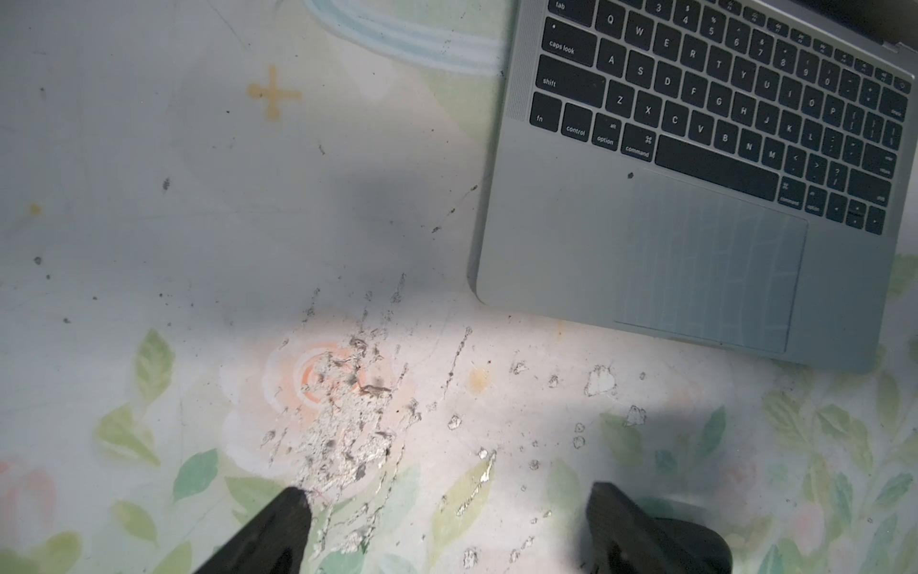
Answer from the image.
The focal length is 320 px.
Query: How far do the arm's fingertips sit from the laptop seen at <696, 238>? Answer in a sentence.
Result: The gap between the jaw tips and the laptop seen at <696, 238> is about 21cm.
